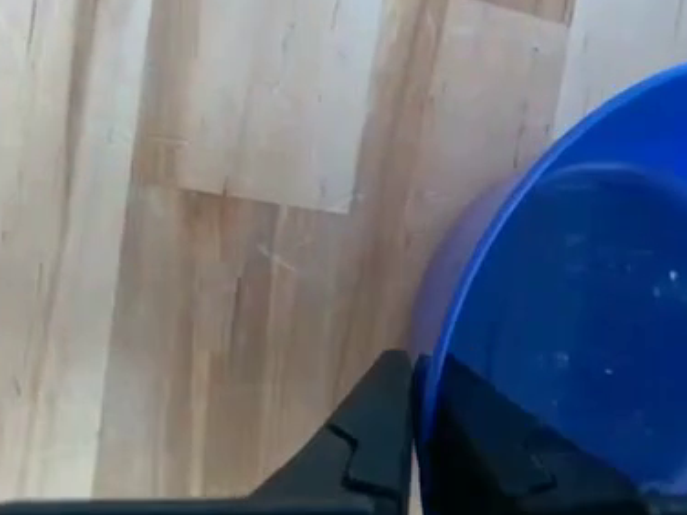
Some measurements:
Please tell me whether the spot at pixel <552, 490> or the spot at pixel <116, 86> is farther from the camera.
spot at pixel <116, 86>

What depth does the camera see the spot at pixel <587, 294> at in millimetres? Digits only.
131

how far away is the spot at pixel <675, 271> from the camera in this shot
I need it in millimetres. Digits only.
134

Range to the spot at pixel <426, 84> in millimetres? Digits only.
125

